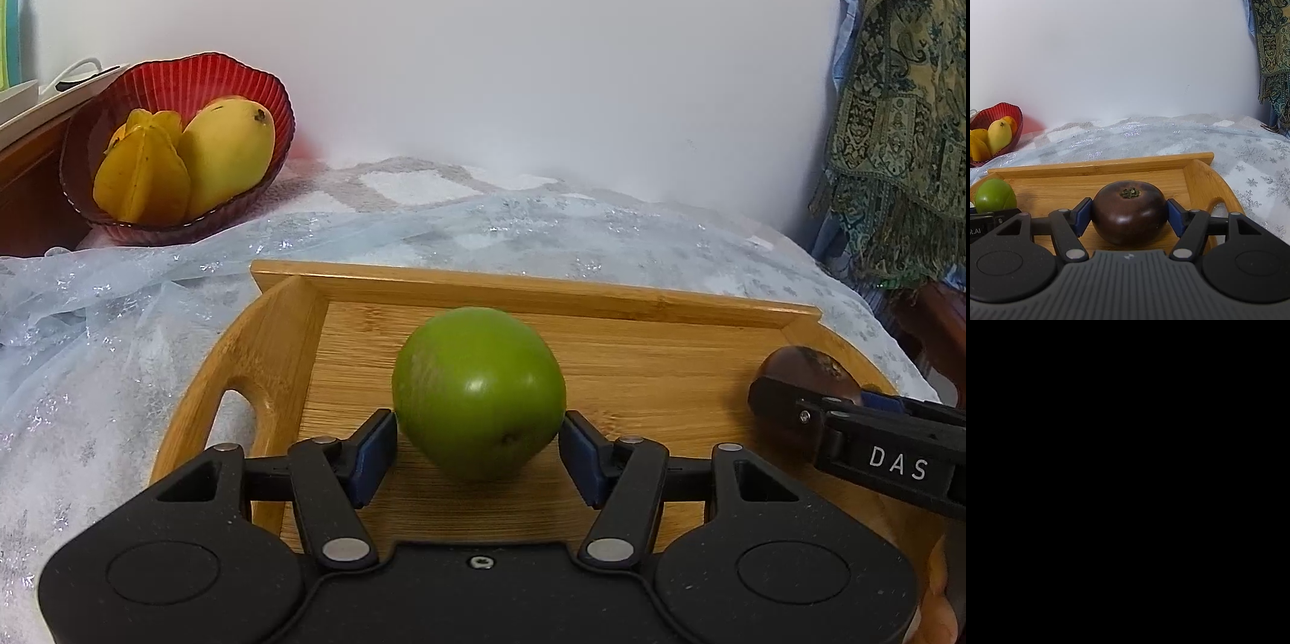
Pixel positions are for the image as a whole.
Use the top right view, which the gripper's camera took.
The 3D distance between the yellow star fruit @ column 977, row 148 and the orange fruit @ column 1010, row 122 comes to 11.5 cm.
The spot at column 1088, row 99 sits 51.1 cm from the camera.
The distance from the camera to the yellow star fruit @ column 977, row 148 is 33.2 cm.
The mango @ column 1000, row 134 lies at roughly 36.2 cm from the camera.
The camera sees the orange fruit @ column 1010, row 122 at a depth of 40.0 cm.
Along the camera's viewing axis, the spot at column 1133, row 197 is 13.2 cm out.
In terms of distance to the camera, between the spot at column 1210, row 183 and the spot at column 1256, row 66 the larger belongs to the spot at column 1256, row 66.
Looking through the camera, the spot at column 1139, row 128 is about 39.7 cm away.
